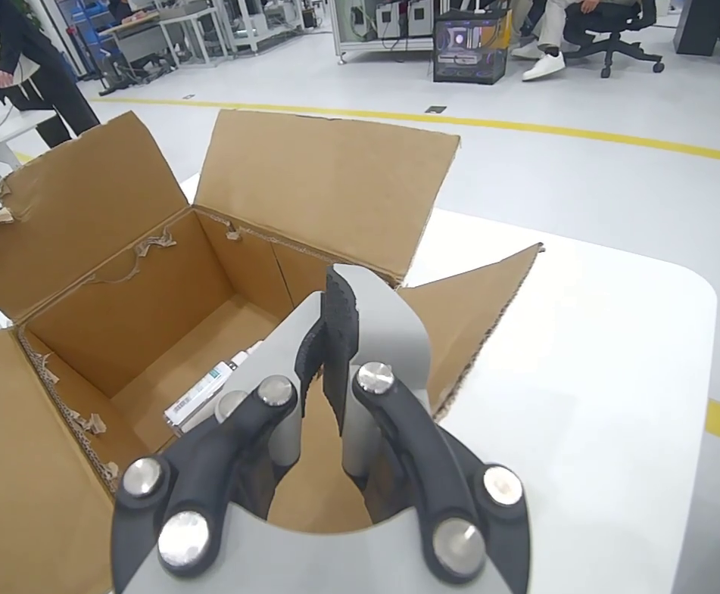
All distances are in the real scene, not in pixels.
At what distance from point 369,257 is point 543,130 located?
6.982 ft

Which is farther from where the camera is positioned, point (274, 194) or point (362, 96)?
point (362, 96)

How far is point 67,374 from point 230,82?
4.092 m

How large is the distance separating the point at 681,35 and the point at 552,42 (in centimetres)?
99.5

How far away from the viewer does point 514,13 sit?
2594mm

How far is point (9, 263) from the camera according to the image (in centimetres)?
30.7

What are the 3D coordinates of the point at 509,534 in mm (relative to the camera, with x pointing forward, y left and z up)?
(64, -26, -42)

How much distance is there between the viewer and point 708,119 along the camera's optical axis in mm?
1860

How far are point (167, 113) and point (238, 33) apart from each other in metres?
1.741

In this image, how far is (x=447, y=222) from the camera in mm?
589

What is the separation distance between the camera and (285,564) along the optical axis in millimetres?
55

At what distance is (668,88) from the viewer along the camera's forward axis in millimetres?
2139

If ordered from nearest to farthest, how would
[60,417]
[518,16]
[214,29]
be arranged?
[60,417] < [518,16] < [214,29]

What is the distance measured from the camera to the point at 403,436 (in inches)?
2.98

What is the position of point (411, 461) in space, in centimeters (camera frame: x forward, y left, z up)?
(7.2, -1.0, -3.2)

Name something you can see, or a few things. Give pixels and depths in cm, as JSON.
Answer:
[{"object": "spray bottle", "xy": [201, 394], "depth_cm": 38.2}]

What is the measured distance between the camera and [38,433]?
0.219m
